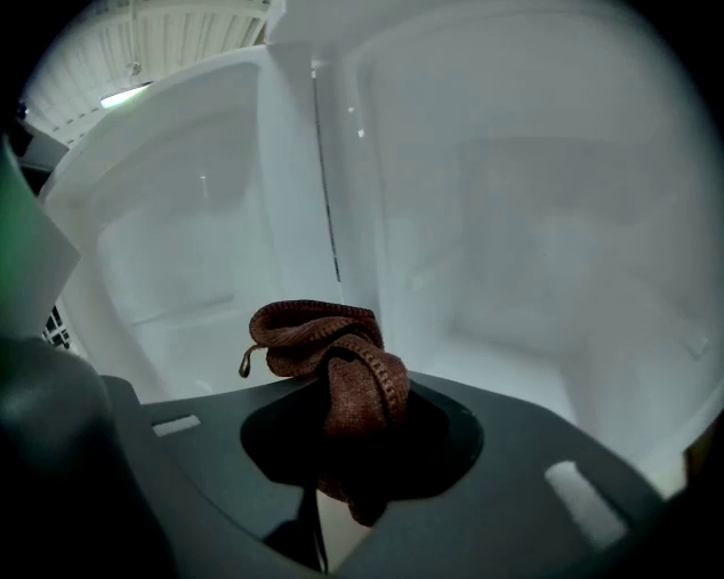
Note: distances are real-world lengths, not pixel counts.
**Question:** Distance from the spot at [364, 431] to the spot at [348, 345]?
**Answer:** ~3.5cm

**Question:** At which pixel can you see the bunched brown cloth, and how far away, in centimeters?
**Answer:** [334, 360], 7.1cm

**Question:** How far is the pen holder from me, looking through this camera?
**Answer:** No pen holder in view, so I can't say.

